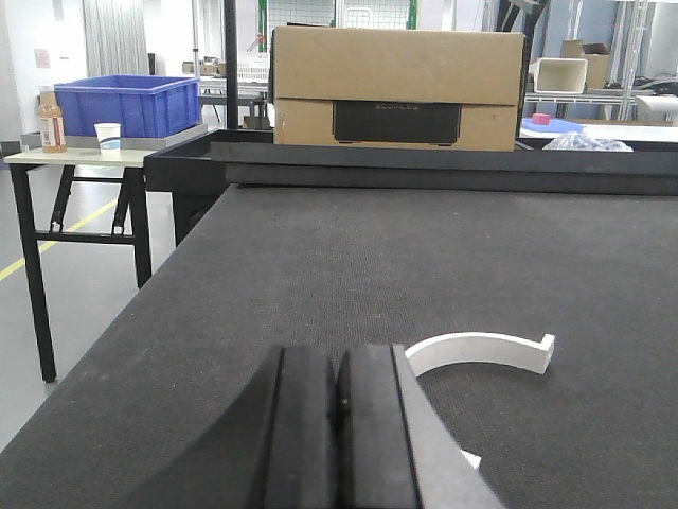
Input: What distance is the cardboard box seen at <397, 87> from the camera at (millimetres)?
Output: 955 mm.
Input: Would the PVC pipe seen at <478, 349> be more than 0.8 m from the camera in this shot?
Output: No.
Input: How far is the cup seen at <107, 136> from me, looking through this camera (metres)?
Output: 1.426 m.
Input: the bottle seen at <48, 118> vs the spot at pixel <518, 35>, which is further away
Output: The bottle seen at <48, 118>.
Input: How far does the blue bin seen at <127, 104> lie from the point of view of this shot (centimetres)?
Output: 150.1 cm.
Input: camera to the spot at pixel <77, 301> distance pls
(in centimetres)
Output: 208.1 cm.
